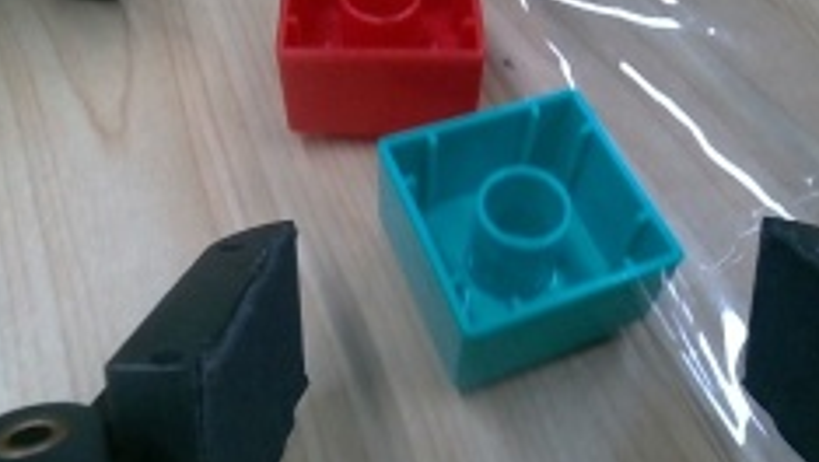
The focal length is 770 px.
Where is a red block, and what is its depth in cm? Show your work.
Position in the image: (383, 8)
Edges: (278, 29), (481, 29)
Size in pixels = 481 - 278 = 203 px
Real size ≈ 3.1 cm
Distance = focal length · real size / size in pixels = 770 · 3.1 / 203 = 11.8 cm
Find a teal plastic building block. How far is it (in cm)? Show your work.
Position in the image: (502, 173)
Edges: (479, 113), (579, 348)
Size in pixels = √((579 - 479)² + (348 - 113)²) = 255 px
Real size ≈ 3.7 cm
Distance = focal length · real size / size in pixels = 770 · 3.7 / 255 = 11.2 cm
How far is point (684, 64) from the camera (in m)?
0.149
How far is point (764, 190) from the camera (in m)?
0.134
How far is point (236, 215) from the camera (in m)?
0.124
